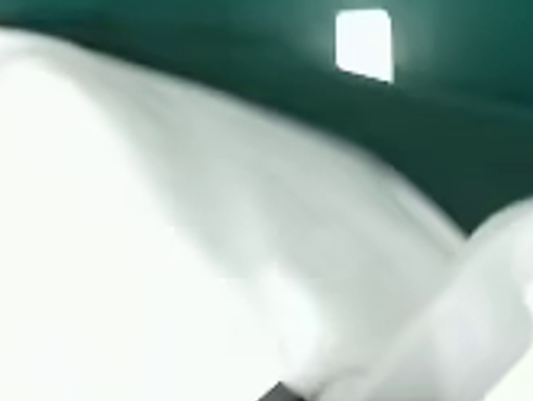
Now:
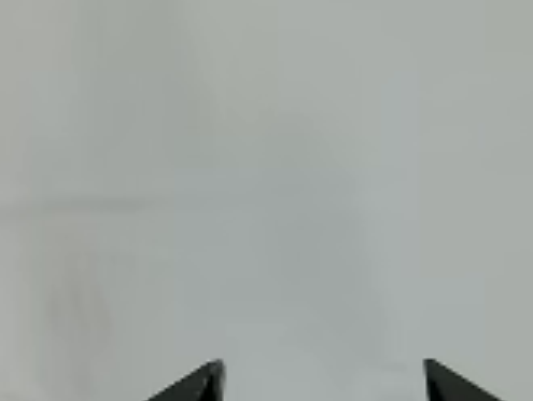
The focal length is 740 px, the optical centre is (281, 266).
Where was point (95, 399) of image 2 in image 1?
out of view
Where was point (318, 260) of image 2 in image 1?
out of view
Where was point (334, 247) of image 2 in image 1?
out of view
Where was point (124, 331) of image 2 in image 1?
out of view
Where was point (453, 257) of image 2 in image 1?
out of view
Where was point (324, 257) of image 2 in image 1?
out of view
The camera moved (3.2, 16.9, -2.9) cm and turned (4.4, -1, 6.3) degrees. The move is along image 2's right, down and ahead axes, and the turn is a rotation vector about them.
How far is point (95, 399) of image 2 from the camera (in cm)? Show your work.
Same point in image 1: out of view, so can't triangulate
Depth: about 42.2 cm
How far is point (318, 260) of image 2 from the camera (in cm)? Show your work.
Same point in image 1: out of view, so can't triangulate
Depth: about 33.8 cm
